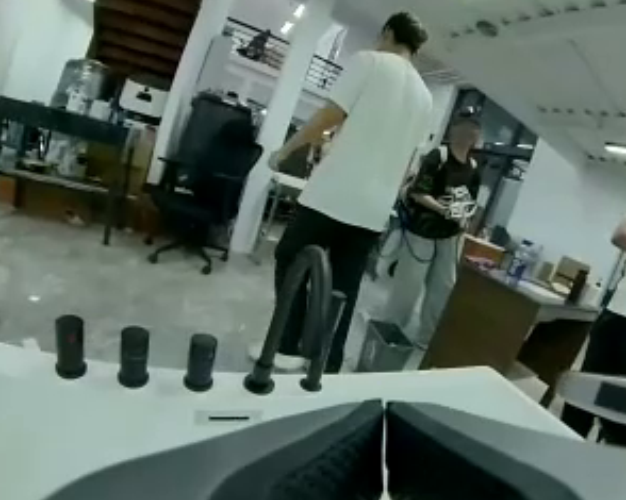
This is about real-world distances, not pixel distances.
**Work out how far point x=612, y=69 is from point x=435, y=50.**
Somewhere around 191.3 centimetres.

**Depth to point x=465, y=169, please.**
Roughly 182.0 centimetres from the viewpoint.

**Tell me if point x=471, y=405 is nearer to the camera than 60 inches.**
Yep

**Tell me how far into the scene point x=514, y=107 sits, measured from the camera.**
Roughly 353.8 centimetres from the viewpoint.

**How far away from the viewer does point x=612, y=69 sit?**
It's roughly 200.5 centimetres from the lens.

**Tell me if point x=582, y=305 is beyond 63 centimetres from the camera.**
Yep

